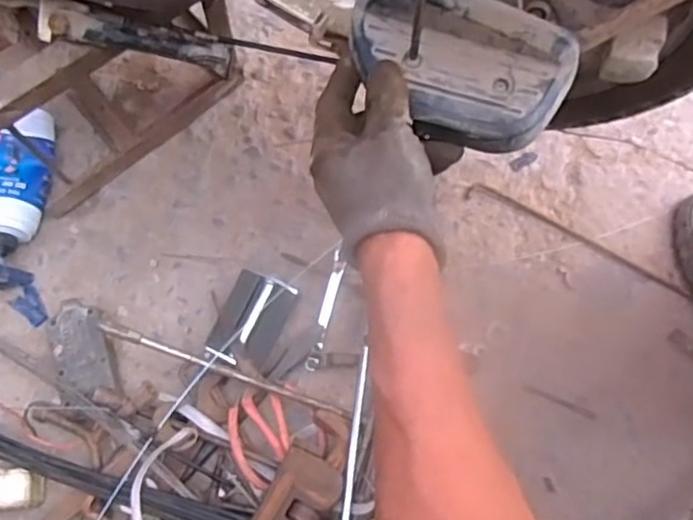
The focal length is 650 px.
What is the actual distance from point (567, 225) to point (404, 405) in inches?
19.00

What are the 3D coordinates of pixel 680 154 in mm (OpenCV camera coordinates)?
(395, -125, 806)

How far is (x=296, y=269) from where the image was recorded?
0.737 meters

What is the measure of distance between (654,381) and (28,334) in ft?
2.257

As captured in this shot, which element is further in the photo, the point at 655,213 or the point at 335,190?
the point at 655,213

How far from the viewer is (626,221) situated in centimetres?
77.3

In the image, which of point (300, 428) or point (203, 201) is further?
point (203, 201)

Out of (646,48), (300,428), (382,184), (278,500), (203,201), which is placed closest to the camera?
(382,184)

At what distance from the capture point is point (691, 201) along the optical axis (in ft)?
2.562

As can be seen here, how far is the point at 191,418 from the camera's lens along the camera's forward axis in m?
0.650

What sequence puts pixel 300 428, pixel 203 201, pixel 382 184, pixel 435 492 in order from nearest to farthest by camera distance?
1. pixel 435 492
2. pixel 382 184
3. pixel 300 428
4. pixel 203 201

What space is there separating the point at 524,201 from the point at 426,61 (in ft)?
1.241

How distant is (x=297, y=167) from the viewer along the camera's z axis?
2.572ft

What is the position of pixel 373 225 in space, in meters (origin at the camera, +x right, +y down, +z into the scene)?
(0.015, -0.020, 0.384)

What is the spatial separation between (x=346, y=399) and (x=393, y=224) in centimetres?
37.0

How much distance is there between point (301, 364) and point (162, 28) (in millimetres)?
367

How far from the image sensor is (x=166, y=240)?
2.458 feet

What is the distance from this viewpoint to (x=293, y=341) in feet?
2.329

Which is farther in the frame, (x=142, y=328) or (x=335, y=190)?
(x=142, y=328)

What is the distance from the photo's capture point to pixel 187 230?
29.69 inches

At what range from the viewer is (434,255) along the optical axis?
1.283ft

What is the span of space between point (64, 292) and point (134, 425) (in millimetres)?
199

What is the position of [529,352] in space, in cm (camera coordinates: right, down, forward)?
(19.9, 10.1, 73.0)
